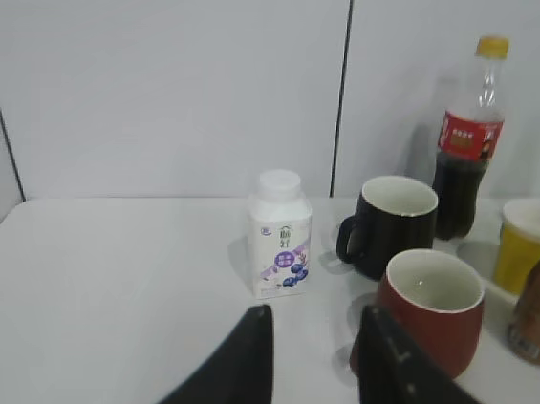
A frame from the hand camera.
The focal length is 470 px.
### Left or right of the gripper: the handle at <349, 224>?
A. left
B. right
B

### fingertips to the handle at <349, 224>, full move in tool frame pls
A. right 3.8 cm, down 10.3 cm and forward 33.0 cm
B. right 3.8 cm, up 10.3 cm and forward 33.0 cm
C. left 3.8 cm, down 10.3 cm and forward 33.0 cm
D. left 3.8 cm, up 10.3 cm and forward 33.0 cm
A

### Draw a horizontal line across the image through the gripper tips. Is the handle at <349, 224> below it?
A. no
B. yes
A

